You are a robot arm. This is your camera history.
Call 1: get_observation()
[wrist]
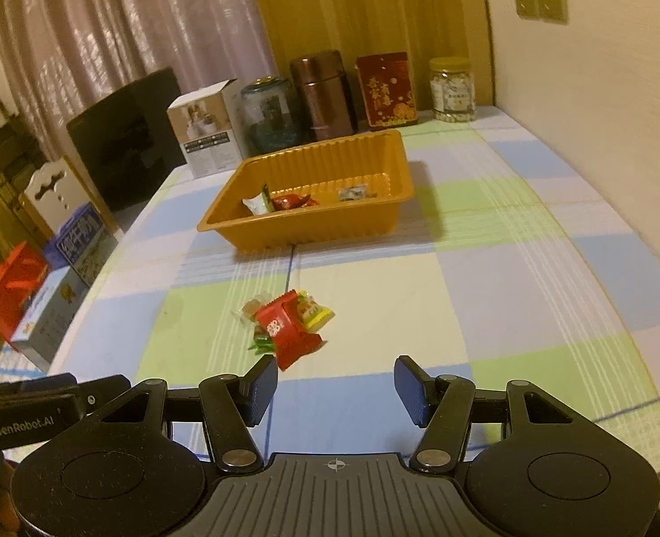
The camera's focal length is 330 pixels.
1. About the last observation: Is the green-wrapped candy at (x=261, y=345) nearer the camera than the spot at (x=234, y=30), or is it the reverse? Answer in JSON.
{"estimate": "green-wrapped candy at (x=261, y=345)"}
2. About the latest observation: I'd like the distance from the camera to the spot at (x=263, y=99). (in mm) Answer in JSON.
{"estimate_mm": 608}
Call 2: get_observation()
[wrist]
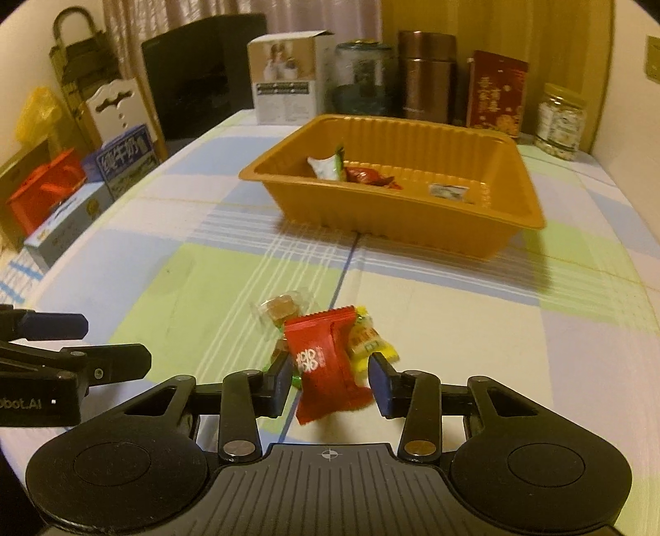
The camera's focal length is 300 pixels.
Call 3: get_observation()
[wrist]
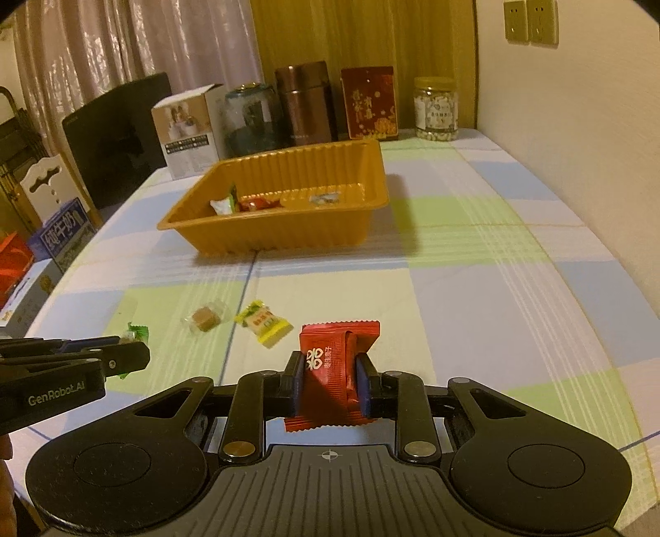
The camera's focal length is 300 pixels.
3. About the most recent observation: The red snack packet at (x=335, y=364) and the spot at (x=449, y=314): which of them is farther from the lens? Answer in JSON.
{"estimate": "spot at (x=449, y=314)"}
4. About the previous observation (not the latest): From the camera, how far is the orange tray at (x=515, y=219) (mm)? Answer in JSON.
{"estimate_mm": 199}
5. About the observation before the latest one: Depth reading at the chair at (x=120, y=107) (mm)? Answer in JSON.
{"estimate_mm": 981}
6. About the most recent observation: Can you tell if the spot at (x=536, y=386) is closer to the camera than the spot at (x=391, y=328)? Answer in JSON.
{"estimate": true}
